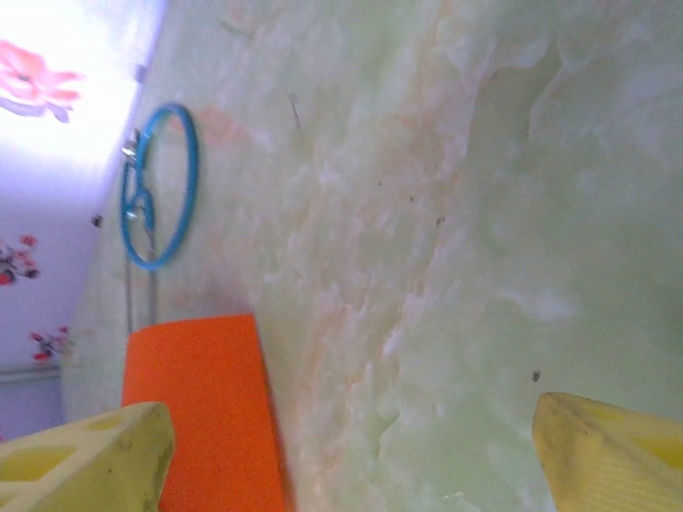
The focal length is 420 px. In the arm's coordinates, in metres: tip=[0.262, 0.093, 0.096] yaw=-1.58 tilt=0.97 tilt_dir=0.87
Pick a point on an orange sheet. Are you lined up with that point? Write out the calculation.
Orange sheet: at (197, 410)
Going straight down, the gripper lands at: (528, 373)
Gap right in the picture ≈ -0.172 m
Gap up in the picture ≈ -0.033 m
Picture right, in the arm's axes = (cos(yaw), sin(yaw)) = (cos(-1.58), sin(-1.58)) = (-0.009, -1.000)
Picture up, in the arm's axes = (-sin(yaw), cos(yaw)) = (1.000, -0.009)
Move = gap right * picture right + gap up * picture up = -0.172 * (-0.009, -1.000) + (-0.033) * (1.000, -0.009) = (-0.031, 0.172) m
New position = tip + move = (0.262, 0.093) + (-0.031, 0.172) = (0.231, 0.265) m
Distance to move = sqrt((-0.031)^2 + 0.172^2) = 0.175 m
Lined up (within 0.02 m)? 0.175 >= 0.02, so no
